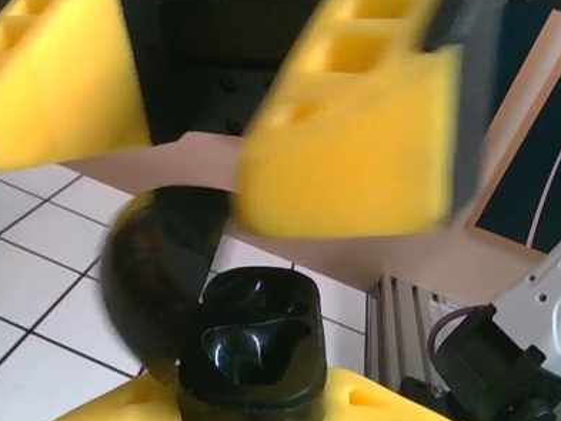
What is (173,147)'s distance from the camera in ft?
2.49

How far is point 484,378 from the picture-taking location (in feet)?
1.40

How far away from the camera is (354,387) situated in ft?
0.28

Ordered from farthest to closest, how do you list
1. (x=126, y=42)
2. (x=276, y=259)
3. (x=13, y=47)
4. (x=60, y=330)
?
(x=276, y=259) → (x=60, y=330) → (x=126, y=42) → (x=13, y=47)

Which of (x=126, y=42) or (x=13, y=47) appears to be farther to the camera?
(x=126, y=42)

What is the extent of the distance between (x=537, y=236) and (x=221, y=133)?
66.0 cm

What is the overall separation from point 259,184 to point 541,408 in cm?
39.8

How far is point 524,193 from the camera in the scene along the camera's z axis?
72.5 cm

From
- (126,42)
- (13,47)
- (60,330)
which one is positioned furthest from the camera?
(60,330)

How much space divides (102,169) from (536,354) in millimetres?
591

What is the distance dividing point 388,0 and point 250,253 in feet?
2.03

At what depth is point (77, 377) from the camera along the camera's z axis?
17.27 inches

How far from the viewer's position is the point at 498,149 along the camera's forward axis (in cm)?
70.7

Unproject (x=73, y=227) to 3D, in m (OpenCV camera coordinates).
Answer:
(-0.233, 0.019, 0.616)

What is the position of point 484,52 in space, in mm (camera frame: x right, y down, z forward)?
(36, -28, 102)

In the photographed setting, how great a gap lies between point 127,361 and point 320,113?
43.7cm

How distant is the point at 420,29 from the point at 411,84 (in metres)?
0.01

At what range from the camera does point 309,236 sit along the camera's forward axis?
0.09 metres

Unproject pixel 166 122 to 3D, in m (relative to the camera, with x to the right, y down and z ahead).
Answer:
(-0.037, -0.028, 0.177)

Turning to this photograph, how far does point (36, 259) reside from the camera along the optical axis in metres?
0.55

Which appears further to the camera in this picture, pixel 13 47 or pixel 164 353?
pixel 13 47

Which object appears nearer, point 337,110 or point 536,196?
point 337,110

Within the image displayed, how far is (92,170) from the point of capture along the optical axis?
0.78 m
